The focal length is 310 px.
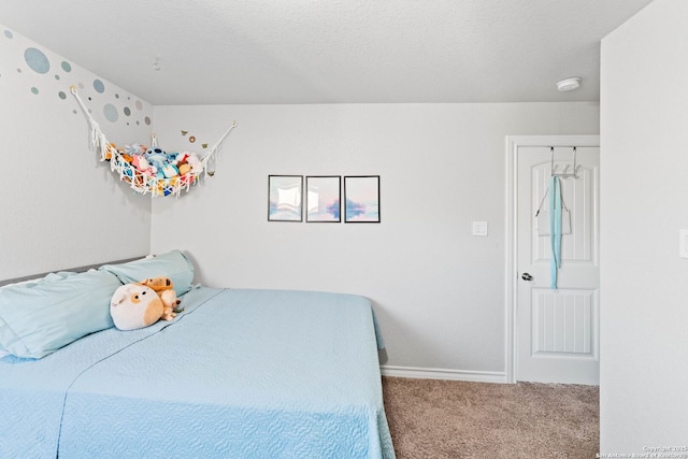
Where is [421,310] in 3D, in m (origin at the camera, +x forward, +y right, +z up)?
(2.67, 0.68, -0.70)

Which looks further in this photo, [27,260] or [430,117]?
[430,117]

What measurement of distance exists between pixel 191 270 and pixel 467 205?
239cm

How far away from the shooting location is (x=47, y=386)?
4.12 feet

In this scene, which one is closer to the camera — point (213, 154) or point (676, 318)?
point (676, 318)

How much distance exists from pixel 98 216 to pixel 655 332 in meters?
3.38

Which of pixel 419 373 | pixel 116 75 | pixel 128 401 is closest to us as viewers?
pixel 128 401

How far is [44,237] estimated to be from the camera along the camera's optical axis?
1.91 meters

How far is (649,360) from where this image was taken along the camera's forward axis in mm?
1380

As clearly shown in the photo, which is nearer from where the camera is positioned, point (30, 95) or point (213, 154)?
point (30, 95)

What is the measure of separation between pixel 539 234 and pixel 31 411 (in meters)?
3.27

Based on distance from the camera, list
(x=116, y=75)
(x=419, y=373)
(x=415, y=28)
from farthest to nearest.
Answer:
(x=419, y=373)
(x=116, y=75)
(x=415, y=28)

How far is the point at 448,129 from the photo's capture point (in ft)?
8.64

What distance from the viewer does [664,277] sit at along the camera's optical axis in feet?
4.31

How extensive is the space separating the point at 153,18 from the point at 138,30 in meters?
0.18

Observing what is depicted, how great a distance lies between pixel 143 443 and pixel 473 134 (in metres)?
2.88

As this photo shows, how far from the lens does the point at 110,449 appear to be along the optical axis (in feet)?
3.93

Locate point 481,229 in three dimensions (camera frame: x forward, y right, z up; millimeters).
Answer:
(2629, 1176, 0)

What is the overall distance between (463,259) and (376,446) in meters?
1.86

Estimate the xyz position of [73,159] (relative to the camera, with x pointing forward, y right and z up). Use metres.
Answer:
(2.07, -1.83, 0.47)

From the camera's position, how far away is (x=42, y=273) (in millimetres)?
1889

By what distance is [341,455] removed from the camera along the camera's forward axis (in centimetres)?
115

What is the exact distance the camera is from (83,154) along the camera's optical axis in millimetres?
2137
